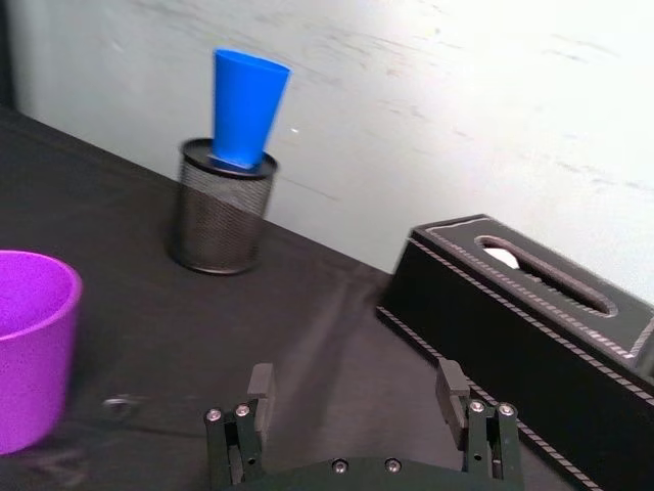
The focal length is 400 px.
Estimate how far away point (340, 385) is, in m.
0.286
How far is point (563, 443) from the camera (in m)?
0.263
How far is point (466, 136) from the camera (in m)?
0.605
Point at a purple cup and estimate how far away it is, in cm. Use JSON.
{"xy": [31, 343], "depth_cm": 15.3}
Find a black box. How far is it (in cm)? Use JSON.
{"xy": [521, 307], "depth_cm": 27.0}
